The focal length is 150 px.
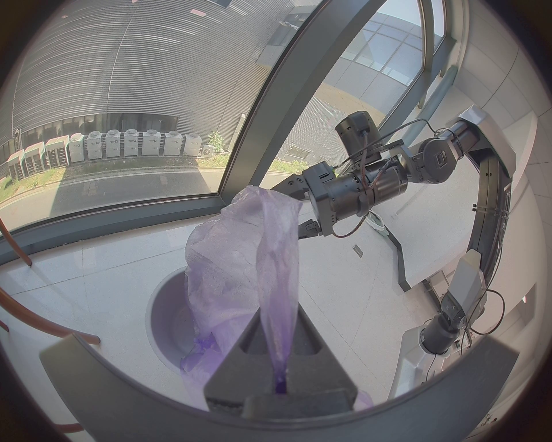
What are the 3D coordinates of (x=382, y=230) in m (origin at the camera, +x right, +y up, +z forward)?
(1.610, -0.139, 1.963)

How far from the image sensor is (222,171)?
666 mm

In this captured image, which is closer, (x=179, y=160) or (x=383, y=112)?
(x=179, y=160)

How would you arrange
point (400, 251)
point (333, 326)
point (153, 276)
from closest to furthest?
point (153, 276) < point (333, 326) < point (400, 251)

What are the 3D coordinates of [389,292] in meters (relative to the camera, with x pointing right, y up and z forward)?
(1.028, -0.643, 1.072)

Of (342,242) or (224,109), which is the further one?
(342,242)

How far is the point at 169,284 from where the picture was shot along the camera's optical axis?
241 mm

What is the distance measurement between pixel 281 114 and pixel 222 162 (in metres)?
0.339

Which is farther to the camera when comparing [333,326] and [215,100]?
[333,326]

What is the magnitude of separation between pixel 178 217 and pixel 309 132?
2.793 feet

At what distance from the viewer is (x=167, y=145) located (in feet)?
1.358

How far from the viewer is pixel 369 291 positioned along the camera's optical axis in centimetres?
93.2

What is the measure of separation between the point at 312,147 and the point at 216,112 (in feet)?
2.332

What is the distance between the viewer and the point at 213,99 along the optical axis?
0.391 m

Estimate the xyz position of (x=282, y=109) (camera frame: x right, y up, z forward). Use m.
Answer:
(0.022, 0.357, 0.412)

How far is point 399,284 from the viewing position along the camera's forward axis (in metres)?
1.277

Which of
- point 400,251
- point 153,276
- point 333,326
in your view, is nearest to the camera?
point 153,276

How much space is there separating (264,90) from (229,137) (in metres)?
0.229

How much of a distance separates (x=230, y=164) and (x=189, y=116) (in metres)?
0.276

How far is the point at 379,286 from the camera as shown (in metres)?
1.044

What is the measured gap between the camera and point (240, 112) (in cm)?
48.7

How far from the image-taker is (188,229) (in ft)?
1.910

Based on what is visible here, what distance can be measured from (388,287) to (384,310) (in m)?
0.337
